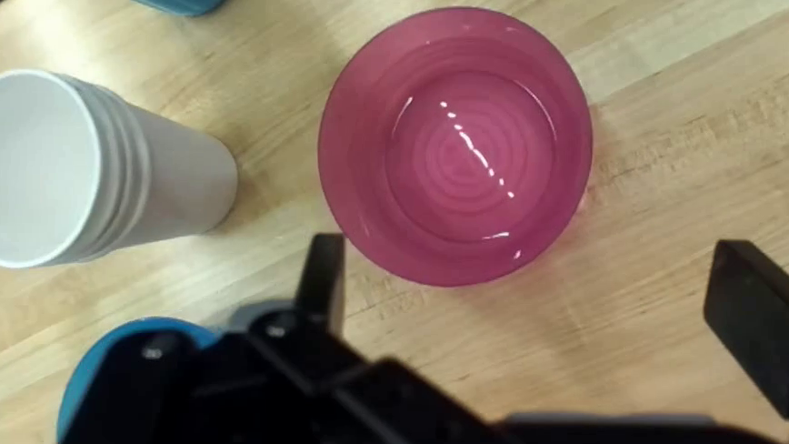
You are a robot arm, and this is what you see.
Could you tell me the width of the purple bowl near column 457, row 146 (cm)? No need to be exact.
12 centimetres
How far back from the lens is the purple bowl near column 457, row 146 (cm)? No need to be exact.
32 centimetres
